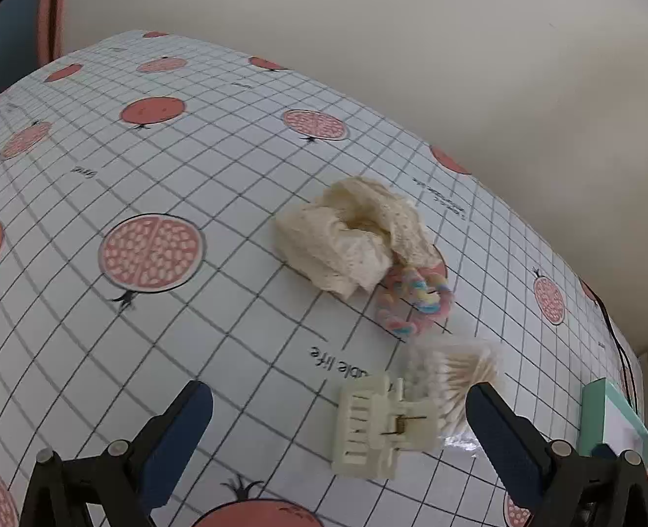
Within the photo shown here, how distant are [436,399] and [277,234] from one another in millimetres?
135

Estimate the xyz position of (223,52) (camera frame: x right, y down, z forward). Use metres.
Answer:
(-0.158, -0.335, 0.368)

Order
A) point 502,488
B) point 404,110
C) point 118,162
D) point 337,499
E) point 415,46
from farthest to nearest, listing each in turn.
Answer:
point 404,110 → point 415,46 → point 118,162 → point 502,488 → point 337,499

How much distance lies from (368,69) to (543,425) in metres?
0.504

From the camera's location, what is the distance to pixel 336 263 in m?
0.159

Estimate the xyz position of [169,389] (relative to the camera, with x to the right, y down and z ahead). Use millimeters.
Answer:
(-78, 60, 126)

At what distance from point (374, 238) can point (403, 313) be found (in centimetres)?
4.9

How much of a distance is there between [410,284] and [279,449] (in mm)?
117

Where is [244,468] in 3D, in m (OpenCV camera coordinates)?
(-0.039, 0.096, 0.116)

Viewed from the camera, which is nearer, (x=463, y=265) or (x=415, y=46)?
(x=463, y=265)

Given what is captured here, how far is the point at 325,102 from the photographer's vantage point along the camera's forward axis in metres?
0.335

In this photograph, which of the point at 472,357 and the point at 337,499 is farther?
the point at 472,357

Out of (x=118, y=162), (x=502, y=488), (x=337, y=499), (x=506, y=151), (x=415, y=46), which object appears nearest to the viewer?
(x=337, y=499)

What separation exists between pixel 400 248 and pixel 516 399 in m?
0.154

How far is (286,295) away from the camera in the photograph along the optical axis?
0.576ft

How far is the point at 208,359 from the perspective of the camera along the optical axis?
0.141 meters

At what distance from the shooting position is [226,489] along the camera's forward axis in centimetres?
10.7

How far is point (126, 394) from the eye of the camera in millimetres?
117

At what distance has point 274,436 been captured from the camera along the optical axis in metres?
0.129

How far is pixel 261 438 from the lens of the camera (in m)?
0.127

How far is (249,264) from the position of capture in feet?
0.590

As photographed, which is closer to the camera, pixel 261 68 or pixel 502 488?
pixel 502 488

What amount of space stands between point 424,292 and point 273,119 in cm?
22.7
